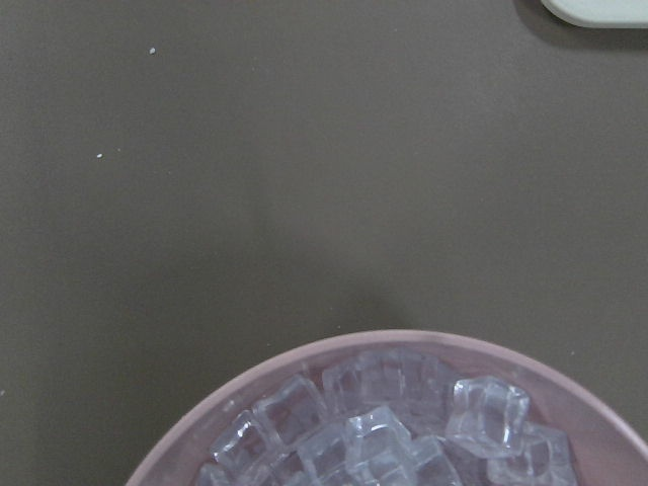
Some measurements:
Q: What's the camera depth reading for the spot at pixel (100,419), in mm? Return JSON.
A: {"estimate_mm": 237}
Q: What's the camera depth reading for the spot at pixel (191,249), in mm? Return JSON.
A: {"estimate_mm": 247}
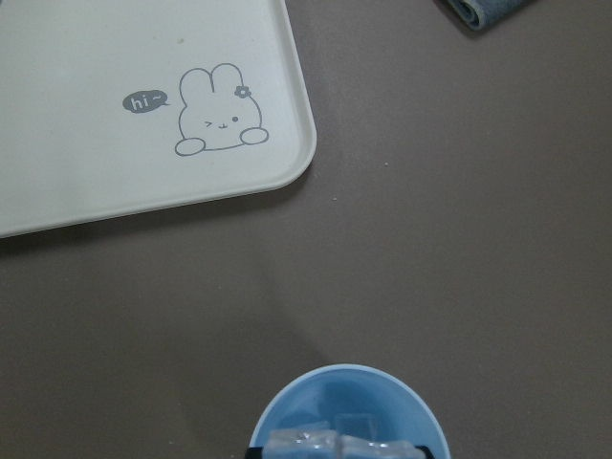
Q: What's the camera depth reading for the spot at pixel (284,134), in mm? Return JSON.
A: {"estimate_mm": 288}
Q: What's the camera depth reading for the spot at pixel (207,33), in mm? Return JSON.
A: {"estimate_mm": 306}
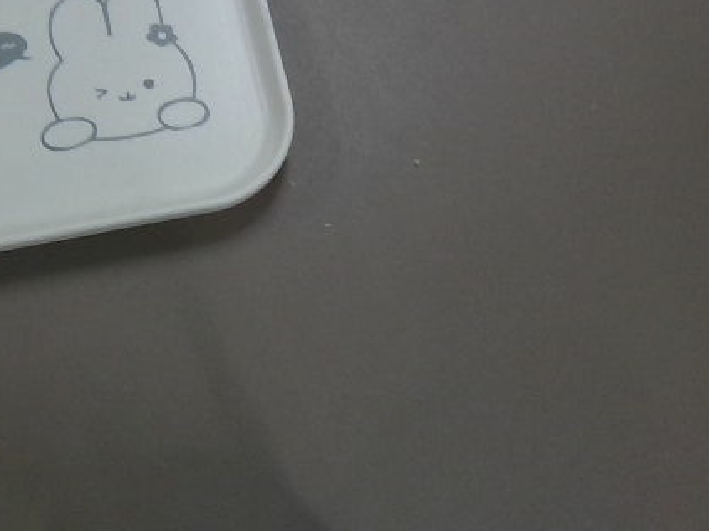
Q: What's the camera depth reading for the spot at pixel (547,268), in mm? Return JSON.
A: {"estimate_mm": 298}
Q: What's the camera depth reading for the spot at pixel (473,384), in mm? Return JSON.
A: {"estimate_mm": 281}
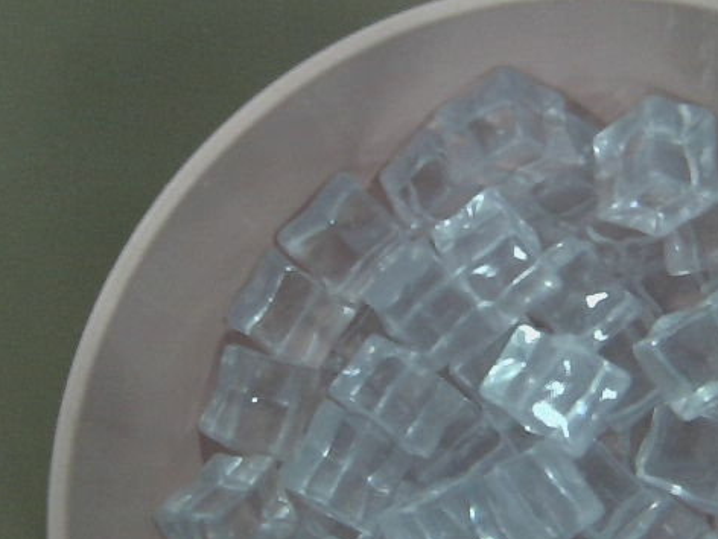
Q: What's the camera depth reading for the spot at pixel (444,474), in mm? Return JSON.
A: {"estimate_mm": 183}
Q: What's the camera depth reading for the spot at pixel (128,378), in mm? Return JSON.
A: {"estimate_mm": 153}
